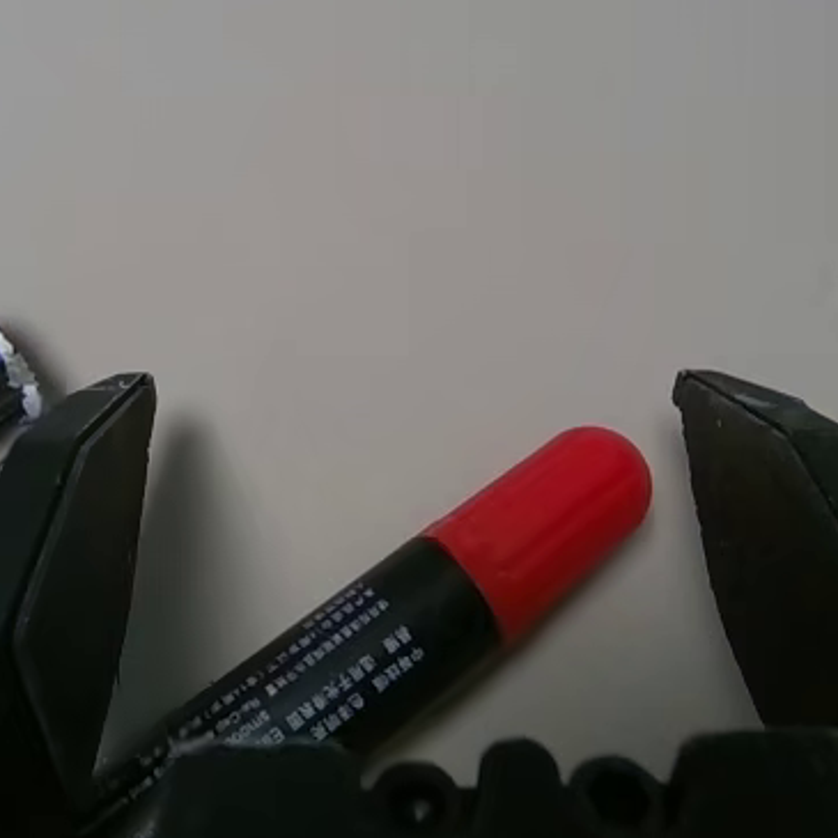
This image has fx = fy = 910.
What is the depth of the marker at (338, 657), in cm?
10.7
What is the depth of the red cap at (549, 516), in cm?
11.7
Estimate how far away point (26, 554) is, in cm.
8.3
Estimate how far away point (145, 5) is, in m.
0.168
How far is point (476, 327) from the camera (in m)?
0.144
